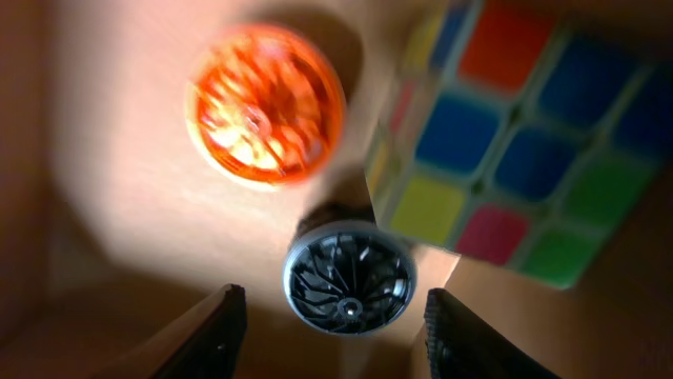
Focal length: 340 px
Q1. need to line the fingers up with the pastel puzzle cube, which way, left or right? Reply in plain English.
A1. Right, as far as I can tell.

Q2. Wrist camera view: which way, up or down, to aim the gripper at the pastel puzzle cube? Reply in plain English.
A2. Up, in the image.

